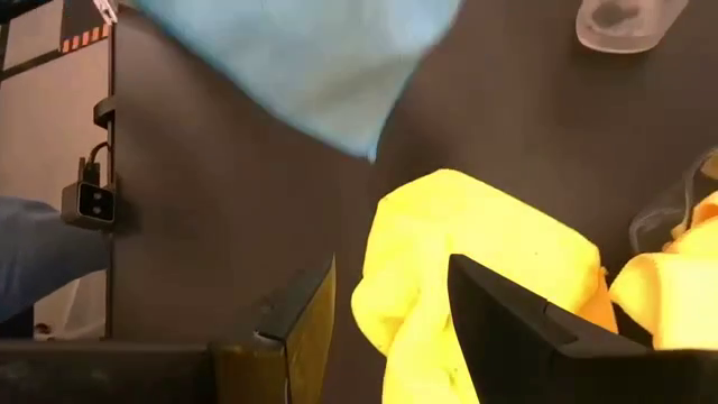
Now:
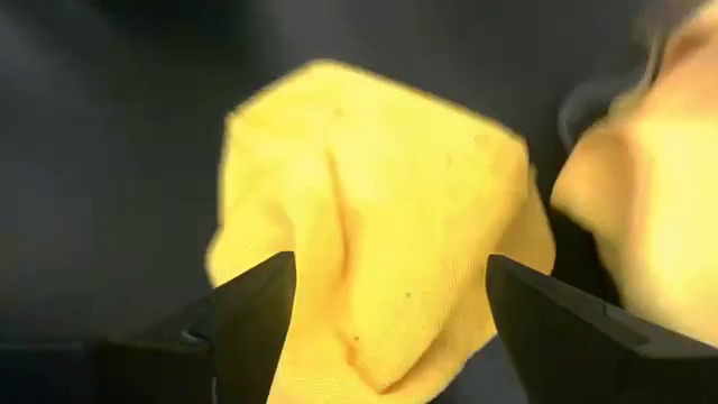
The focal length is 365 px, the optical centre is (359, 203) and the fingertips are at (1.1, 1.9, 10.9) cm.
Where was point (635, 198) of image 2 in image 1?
[661, 309]
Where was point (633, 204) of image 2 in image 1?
[660, 313]
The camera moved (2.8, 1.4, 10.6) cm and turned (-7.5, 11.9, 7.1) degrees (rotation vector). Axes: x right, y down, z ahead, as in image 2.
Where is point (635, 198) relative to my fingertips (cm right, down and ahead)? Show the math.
Match in image 1: (661, 309)
Lens distortion: small
With the camera's turn undone = (661, 309) rotated by (7.5, -11.9, -7.1) degrees = (552, 221)
Shift in x = 552 - 635 = -83 px
Pixels from centre = 552 - 359 = 193 px
Depth = (focal length * move right - pixels from centre * move ahead) / shift = (365 * 2.8 - 193 * 10.6) / (-83) = (1022 - 2045.8) / (-83) = -1023.8 / (-83) = 12.3 cm
Right of the camera = (x - centre x) * depth / focal length = (635 - 359) * 12.3 / 365 = 9.3 cm
Down from the camera = (y - centre y) * depth / focal length = (198 - 203) * 12.3 / 365 = -0.2 cm
From the fingertips = (right, down, depth) - fingertips = (9.3, -0.2, 12.3) - (1.1, 1.9, 10.9) = (8.2, -2.1, 1.4) cm
Would closing now pinch that exact spot? no
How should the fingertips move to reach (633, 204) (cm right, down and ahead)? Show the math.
Match in image 1: (660, 313)
Lens distortion: small
With the camera's turn undone = (660, 313) rotated by (7.5, -11.9, -7.1) degrees = (552, 224)
Shift in x = 552 - 633 = -81 px
Pixels from centre = 552 - 359 = 193 px
Depth = (focal length * move right - pixels from centre * move ahead) / shift = (365 * 2.8 - 193 * 10.6) / (-81) = (1022 - 2045.8) / (-81) = -1023.8 / (-81) = 12.6 cm
Right of the camera: about 9.6 cm
Down from the camera: about 0.1 cm
From the fingertips = (right, down, depth) - fingertips = (9.6, 0.1, 12.6) - (1.1, 1.9, 10.9) = (8.5, -1.8, 1.7) cm
Would closing now pinch that exact spot? no
